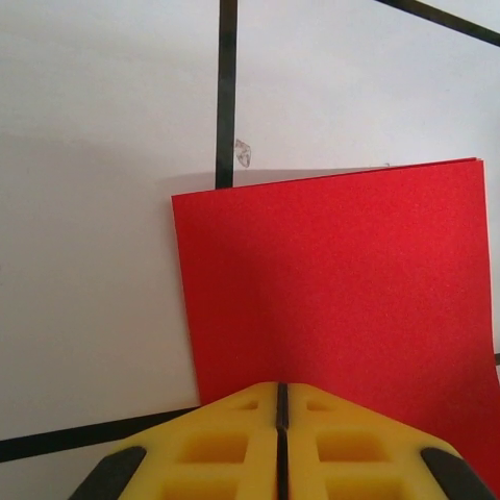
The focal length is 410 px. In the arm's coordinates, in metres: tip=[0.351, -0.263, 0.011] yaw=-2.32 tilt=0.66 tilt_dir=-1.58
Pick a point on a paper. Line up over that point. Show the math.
Paper: at (342, 282)
Where the gripper would land: (278, 398)
Gap right in the image: about 0.017 m
Gap up in the image: about 0.027 m
Image right, in the arm's axes = (cos(yaw), sin(yaw)) = (cos(-2.32), sin(-2.32)) = (-0.681, -0.732)
Image up, in the arm's axes = (-sin(yaw), cos(yaw)) = (0.732, -0.681)
Move = gap right * image right + gap up * image up = 0.017 * (-0.681, -0.732) + 0.027 * (0.732, -0.681) = (0.008, -0.031) m
New position = tip + move = (0.351, -0.263) + (0.008, -0.031) = (0.359, -0.294) m
Distance to move = sqrt(0.008^2 + (-0.031)^2) = 0.032 m
Lined up before the move (within 0.02 m)? 0.032 >= 0.02, so no
